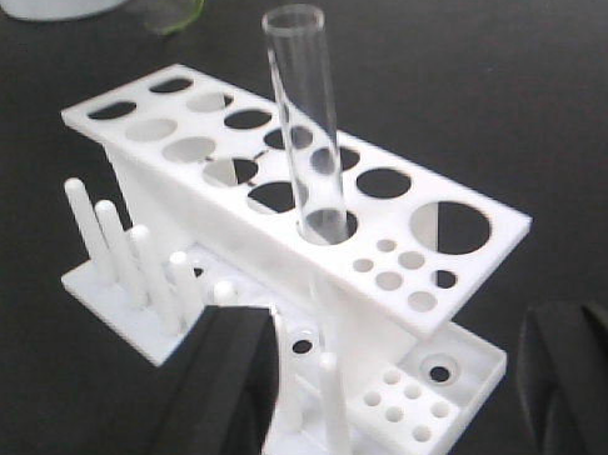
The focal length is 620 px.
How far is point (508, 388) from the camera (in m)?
0.280
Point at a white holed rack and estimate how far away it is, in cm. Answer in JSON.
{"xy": [385, 380], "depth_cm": 26.8}
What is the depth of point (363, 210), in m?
0.246
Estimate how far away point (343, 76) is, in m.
0.555
